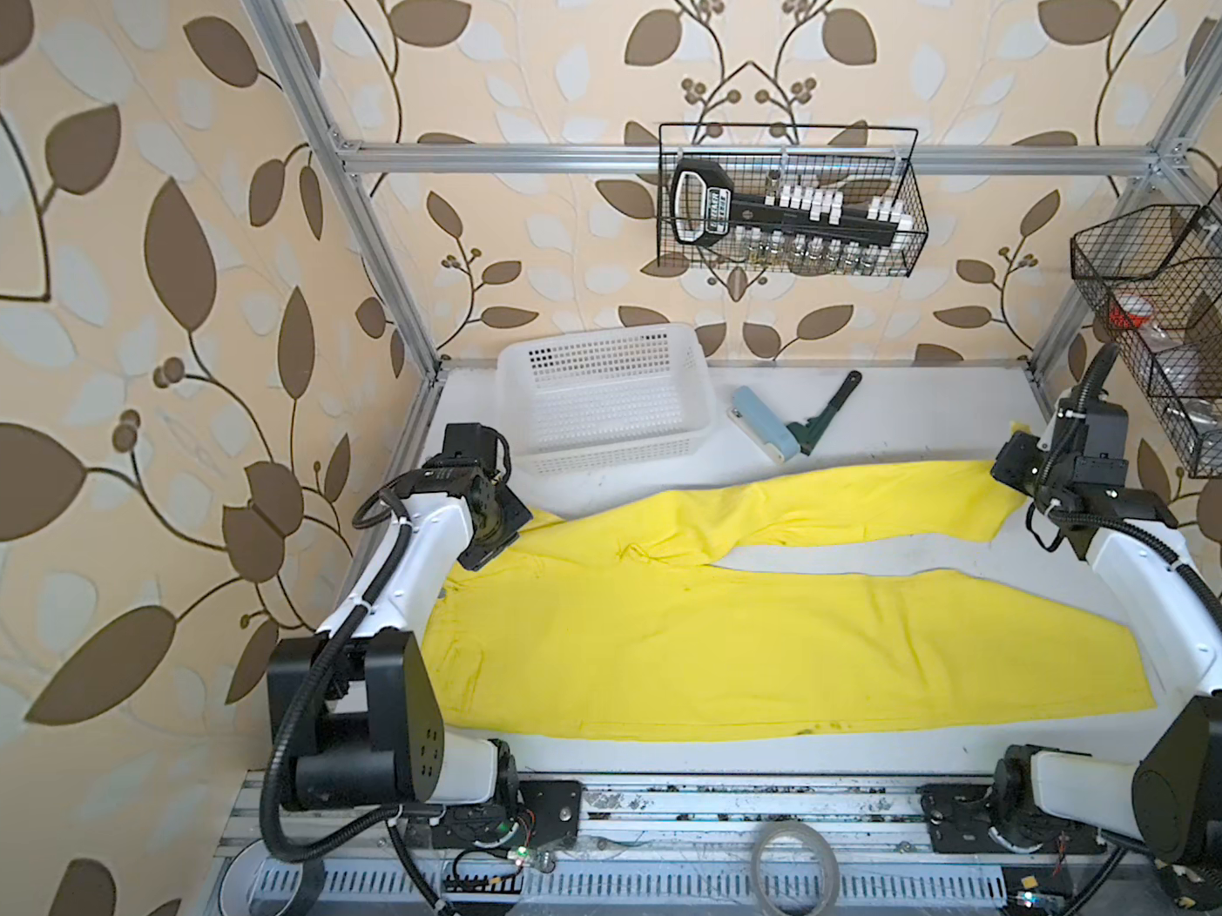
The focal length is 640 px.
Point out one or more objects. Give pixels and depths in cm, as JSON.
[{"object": "white plastic basket", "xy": [578, 398], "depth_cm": 118.0}, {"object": "clear tape roll", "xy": [820, 908], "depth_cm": 66.7}, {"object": "red item in wire basket", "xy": [1136, 311], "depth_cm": 82.2}, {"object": "black tape roll", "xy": [310, 884], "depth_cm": 71.9}, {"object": "black socket set rail", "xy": [705, 205], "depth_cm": 86.5}, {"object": "green pipe wrench", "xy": [809, 432], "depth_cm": 111.5}]
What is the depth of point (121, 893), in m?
0.61
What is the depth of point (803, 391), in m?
1.19
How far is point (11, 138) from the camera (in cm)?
51.6
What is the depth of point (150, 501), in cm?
64.5
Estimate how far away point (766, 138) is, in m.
0.93
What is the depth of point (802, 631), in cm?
90.5
